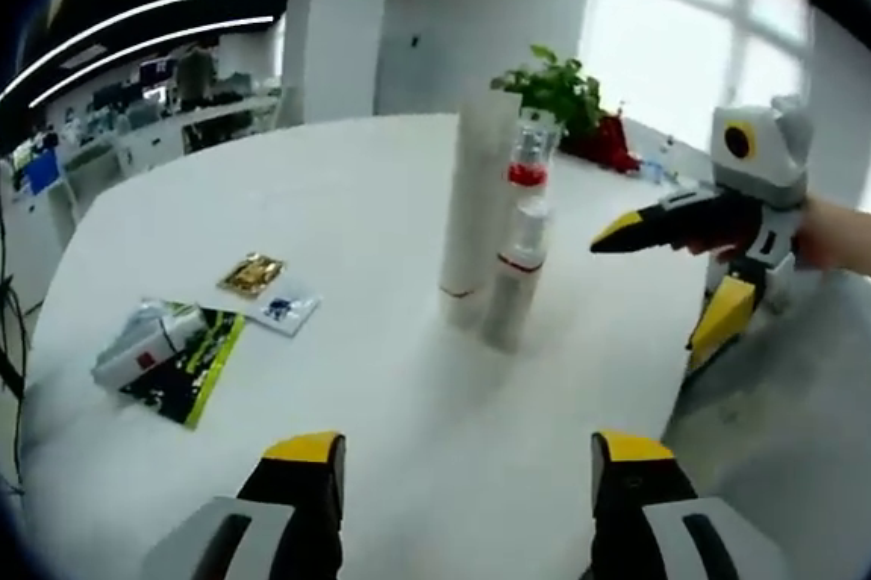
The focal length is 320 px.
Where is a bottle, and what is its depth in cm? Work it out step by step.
Location: (520, 261)
Edges: (497, 266), (538, 278)
Apparent size = √((538 − 497)² + (278 − 266)²) = 43 px
Real size ≈ 3.0 cm
Distance = focal length × real size / apparent size = 320 × 3.0 / 43 = 22.3 cm
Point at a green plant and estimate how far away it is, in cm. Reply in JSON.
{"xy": [556, 88], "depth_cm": 80.0}
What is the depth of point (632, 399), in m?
0.236
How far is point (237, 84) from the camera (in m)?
2.177
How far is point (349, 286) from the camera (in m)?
0.298
